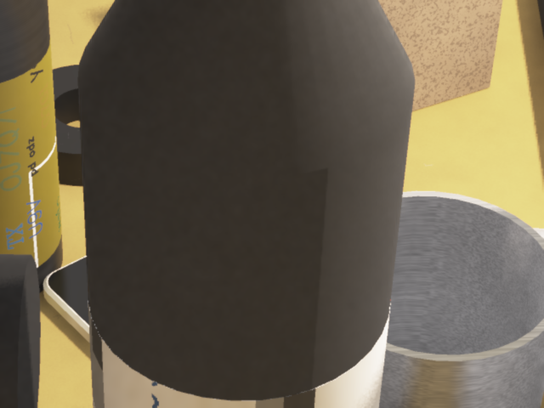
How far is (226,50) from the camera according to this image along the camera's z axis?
387 mm

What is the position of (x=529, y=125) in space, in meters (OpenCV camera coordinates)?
(0.127, -0.039, 0.804)

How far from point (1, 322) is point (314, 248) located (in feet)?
0.421

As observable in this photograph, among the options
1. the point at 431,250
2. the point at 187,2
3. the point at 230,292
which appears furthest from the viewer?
the point at 431,250

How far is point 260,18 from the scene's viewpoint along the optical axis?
0.385 m

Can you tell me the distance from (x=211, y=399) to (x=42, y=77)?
23.2 cm

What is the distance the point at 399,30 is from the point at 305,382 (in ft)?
1.168

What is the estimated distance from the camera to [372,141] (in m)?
0.403

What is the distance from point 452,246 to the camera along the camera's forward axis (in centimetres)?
62.3

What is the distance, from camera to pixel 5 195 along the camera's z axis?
65.4cm

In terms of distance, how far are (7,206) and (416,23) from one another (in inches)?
8.93

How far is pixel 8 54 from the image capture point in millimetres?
615

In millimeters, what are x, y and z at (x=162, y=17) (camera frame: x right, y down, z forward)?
(-26, -45, 392)

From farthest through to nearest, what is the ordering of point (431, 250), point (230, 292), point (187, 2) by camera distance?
point (431, 250)
point (230, 292)
point (187, 2)

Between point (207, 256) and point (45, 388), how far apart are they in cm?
26.4

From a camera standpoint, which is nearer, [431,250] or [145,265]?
[145,265]

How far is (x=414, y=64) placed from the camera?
78.9 cm

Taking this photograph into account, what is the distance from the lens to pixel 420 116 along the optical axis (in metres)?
0.807

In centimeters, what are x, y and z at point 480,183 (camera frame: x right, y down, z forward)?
(9.8, -1.0, 76.7)

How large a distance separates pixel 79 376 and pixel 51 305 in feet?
0.146

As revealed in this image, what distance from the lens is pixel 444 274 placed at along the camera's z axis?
63.3 cm

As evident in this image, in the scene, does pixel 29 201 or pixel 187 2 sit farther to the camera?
pixel 29 201
